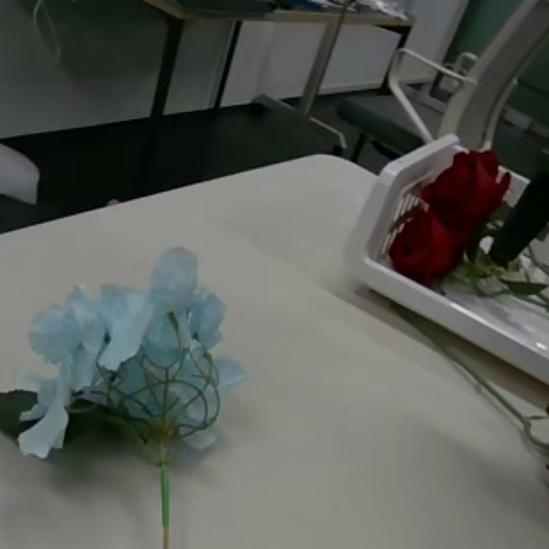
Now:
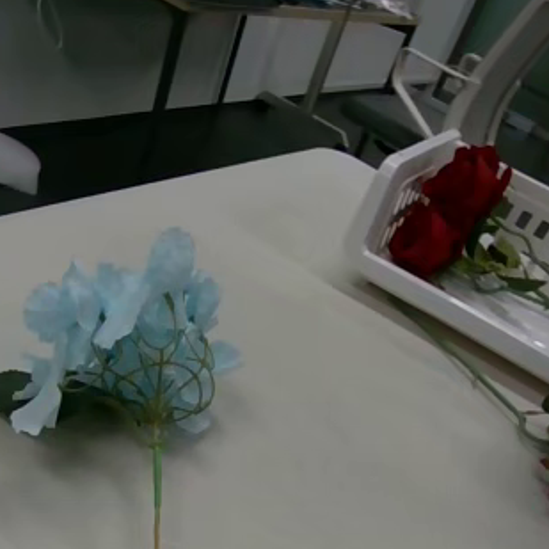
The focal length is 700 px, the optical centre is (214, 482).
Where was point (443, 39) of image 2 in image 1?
[438, 39]
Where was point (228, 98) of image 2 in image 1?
[224, 102]
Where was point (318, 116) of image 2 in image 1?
[315, 118]
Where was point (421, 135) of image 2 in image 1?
[419, 136]
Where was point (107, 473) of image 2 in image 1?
[115, 491]
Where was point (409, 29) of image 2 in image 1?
[404, 30]
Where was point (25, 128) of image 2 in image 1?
[24, 138]
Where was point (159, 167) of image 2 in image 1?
[157, 174]
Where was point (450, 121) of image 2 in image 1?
[447, 121]
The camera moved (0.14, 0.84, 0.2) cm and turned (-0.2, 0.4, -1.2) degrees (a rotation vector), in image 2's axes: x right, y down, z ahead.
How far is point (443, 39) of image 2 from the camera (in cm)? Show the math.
In image 1: (438, 39)
Lens distortion: too large to triangulate
Depth by eye ~ 451.0 cm
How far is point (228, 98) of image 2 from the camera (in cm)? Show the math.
In image 1: (224, 102)
Lens distortion: small
Corrected for the turn = (224, 102) rotated by (0.2, -0.4, 1.2) degrees = (227, 99)
Shift in x = 227 - 228 = -1 px, too small to triangulate
Depth by eye ~ 350.2 cm
